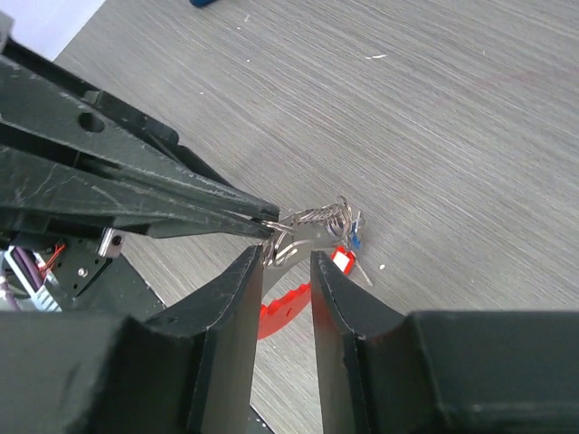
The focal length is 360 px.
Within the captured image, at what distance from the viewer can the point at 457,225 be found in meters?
0.338

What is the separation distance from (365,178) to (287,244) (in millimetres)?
227

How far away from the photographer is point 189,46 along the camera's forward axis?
0.482 metres

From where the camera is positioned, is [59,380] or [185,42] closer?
[59,380]

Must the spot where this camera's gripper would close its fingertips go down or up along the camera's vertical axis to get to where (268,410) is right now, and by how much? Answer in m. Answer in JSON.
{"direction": "down", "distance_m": 0.172}

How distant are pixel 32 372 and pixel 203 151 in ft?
1.390

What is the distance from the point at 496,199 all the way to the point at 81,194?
34.0 centimetres

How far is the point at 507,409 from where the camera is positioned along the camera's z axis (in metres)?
0.029

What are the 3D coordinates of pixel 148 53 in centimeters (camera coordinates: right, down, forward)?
(-20.2, -23.1, 49.9)

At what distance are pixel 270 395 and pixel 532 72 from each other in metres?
0.415

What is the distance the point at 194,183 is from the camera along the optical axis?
14.4 cm

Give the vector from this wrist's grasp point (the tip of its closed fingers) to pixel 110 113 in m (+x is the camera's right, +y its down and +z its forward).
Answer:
(-0.082, -0.066, 0.015)

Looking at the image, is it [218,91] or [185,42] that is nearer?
[218,91]

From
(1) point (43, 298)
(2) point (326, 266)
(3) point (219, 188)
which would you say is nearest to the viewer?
(2) point (326, 266)

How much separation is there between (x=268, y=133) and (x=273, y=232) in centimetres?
27.9

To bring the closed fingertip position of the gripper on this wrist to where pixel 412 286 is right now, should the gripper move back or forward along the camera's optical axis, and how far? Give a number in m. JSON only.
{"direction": "forward", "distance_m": 0.187}

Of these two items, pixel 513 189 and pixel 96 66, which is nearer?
pixel 513 189

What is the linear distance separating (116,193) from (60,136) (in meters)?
0.028

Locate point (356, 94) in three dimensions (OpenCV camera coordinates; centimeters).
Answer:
(7.4, -13.8, 39.9)

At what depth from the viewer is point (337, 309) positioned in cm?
8.4

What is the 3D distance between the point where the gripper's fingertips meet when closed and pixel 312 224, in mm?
38

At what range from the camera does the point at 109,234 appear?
19.0 centimetres

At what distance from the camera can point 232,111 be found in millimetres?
438

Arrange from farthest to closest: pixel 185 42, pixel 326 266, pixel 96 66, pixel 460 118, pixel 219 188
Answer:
pixel 96 66, pixel 185 42, pixel 460 118, pixel 219 188, pixel 326 266

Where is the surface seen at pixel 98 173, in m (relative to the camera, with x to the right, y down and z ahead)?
(-0.077, -0.017, 0.140)

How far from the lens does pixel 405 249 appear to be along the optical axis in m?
0.346

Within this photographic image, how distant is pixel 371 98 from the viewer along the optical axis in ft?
1.291
